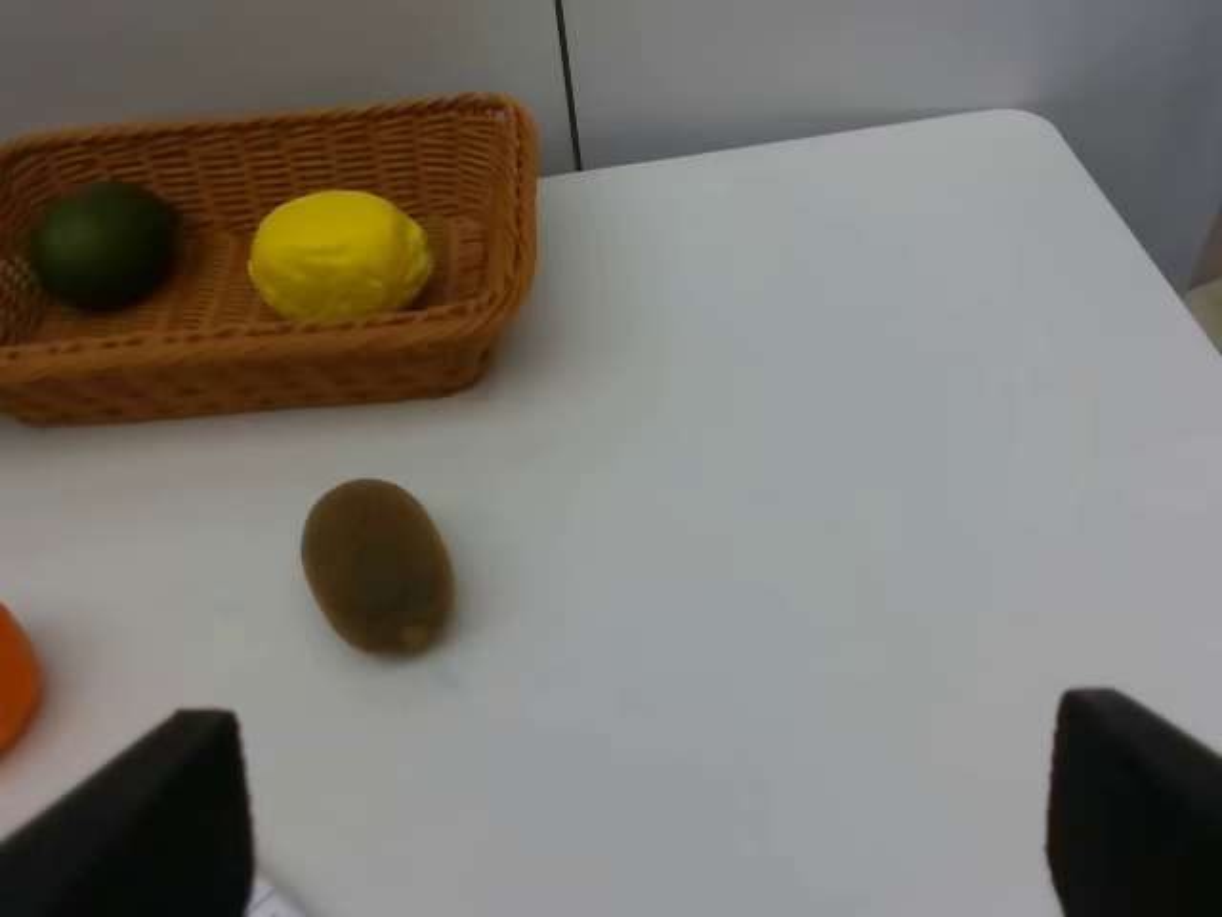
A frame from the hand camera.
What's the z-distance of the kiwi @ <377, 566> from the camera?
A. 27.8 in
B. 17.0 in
B
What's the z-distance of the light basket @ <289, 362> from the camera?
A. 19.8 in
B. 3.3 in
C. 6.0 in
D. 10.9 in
A
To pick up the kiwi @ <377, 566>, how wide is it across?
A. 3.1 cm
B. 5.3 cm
B
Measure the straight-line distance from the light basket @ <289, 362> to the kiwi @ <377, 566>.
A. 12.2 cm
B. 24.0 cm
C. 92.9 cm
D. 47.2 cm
A
